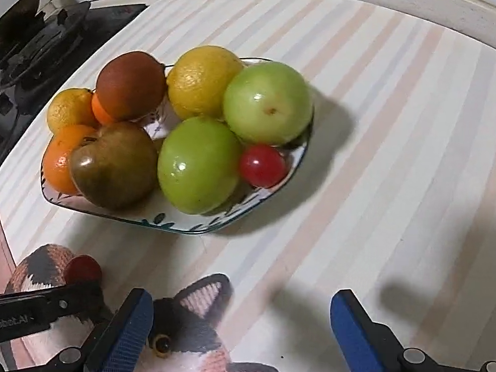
What does the cherry tomato at <262, 164> measure across? (Unit: centimetres) Roughly is fine. Answer: 3 centimeters.
